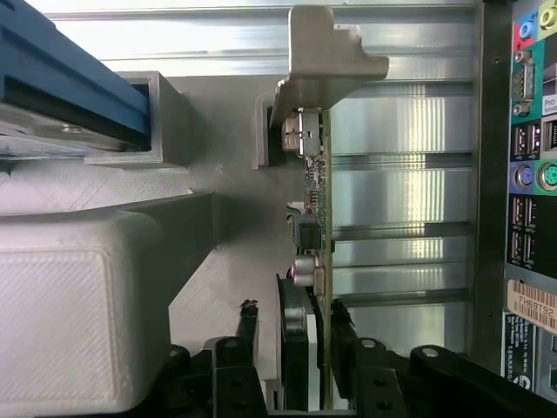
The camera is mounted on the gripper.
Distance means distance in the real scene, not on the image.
Distance (the spot at x=401, y=300, the spot at x=70, y=151) = 186 mm
the spot at x=393, y=279 depth value = 199 mm
depth to the spot at x=265, y=77 = 181 mm
depth to the spot at x=434, y=295 = 200 mm
more distant: the spot at x=401, y=300 or the spot at x=70, y=151 = the spot at x=401, y=300
